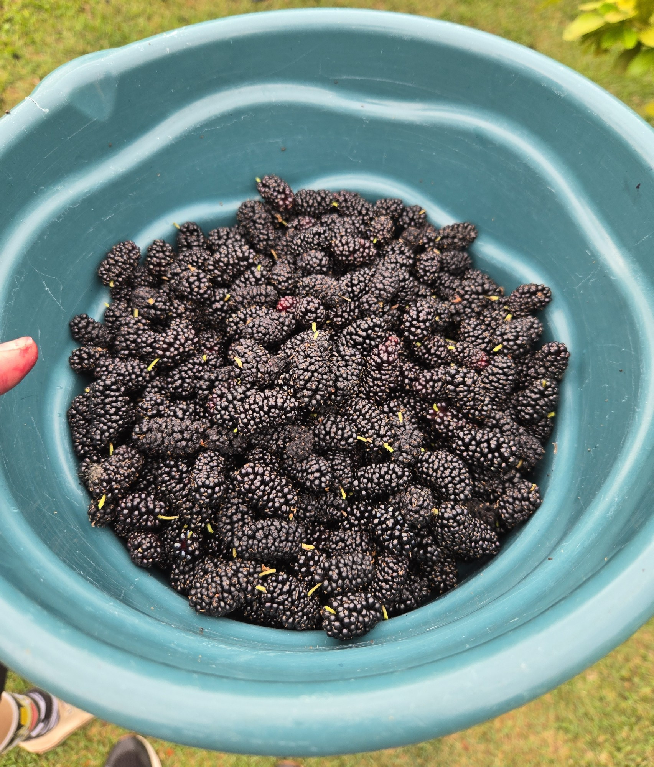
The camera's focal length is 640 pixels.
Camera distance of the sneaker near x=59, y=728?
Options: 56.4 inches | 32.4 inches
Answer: 32.4 inches
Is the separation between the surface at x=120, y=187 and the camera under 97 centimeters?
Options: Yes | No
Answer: Yes
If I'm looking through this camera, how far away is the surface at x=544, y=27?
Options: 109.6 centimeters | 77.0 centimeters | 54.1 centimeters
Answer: 109.6 centimeters
